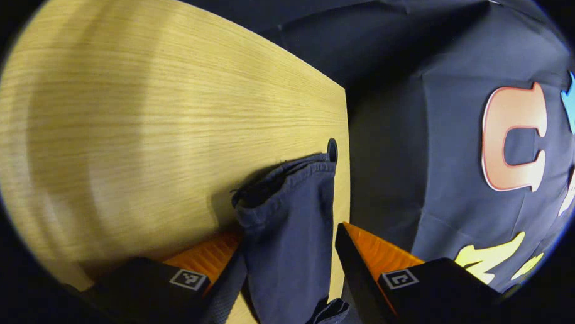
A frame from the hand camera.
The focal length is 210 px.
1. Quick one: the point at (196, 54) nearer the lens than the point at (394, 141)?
Yes
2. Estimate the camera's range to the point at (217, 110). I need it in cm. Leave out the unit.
12.5
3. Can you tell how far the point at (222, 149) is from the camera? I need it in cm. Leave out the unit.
13.2
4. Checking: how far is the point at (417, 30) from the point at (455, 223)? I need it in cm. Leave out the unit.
52.1
